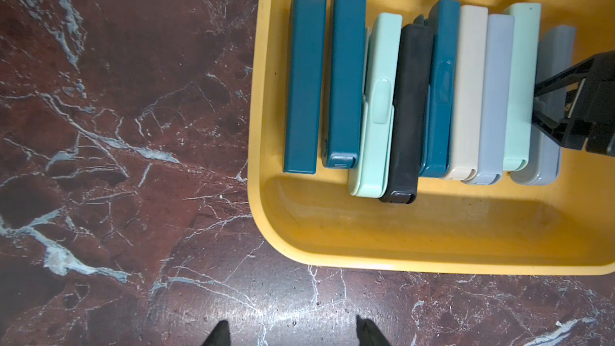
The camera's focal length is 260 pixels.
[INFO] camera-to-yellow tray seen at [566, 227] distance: 27 centimetres.
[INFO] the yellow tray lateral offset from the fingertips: Right: 29 centimetres.
